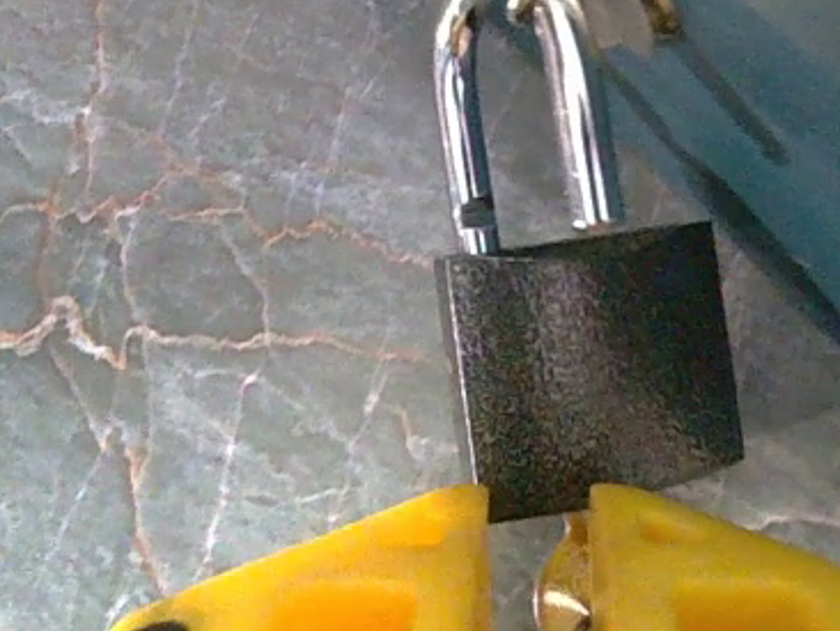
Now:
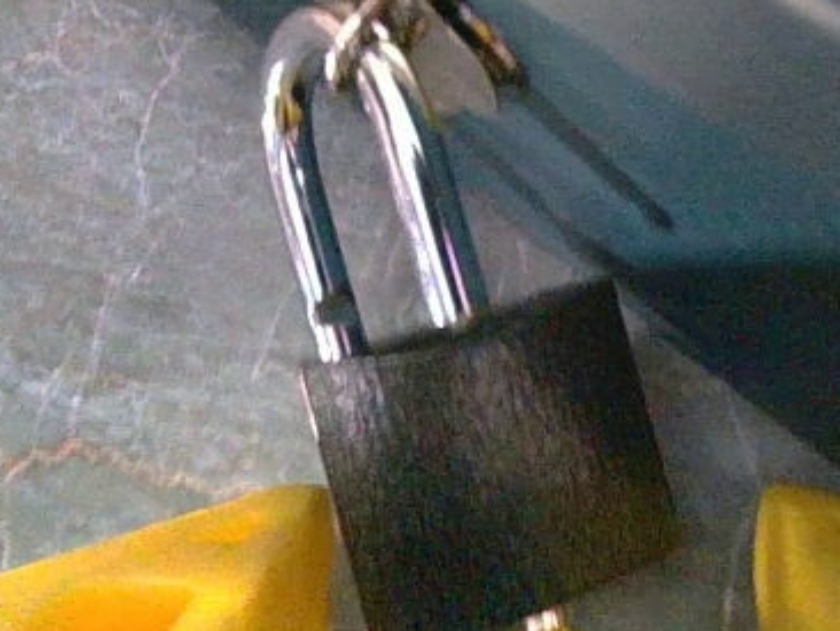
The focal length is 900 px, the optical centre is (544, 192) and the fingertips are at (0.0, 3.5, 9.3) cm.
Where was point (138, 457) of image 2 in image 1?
[373, 238]
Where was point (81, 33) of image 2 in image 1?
out of view
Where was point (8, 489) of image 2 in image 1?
[265, 256]
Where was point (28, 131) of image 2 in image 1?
out of view
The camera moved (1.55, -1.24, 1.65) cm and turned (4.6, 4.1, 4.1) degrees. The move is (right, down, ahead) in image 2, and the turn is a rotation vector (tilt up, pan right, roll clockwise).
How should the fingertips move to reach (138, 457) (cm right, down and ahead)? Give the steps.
In image 1: (373, 238)
Lens distortion: small
Corrected for the turn = (373, 238) rotated by (-4.6, -4.1, -4.1) degrees = (310, 327)
Disparity in x = 310 - 138 = 172 px
Pixels from centre = 310 - 544 = -234 px
Depth = (focal length × move right - pixels from centre × move ahead) / disparity = (900 × 1.55 - (-234) × 1.65) / 172 = (1395 - (-386.1)) / 172 = 1781.1 / 172 = 10.4 cm
Right of the camera = (x - centre x) × depth / focal length = (138 - 544) × 10.4 / 900 = -4.7 cm
Down from the camera = (y - centre y) × depth / focal length = (457 - 192) × 10.4 / 900 = 3.1 cm
Offset = (right, down, depth) - fingertips = (-4.7, 3.1, 10.4) - (0.0, 3.5, 9.3) = (-4.7, -0.4, 1.1) cm
Between the fingers? maybe
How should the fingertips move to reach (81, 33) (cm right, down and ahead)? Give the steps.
In image 1: out of view, so can't triangulate
Estimated depth ≈ 12.4 cm
Right of the camera = (x - centre x) × depth / focal length = (81 - 544) × 12.4 / 900 = -6.4 cm
Down from the camera = (y - centre y) × depth / focal length = (33 - 192) × 12.4 / 900 = -2.2 cm
Offset = (right, down, depth) - fingertips = (-6.4, -2.2, 12.4) - (0.0, 3.5, 9.3) = (-6.4, -5.7, 3.1) cm
Between the fingers? no
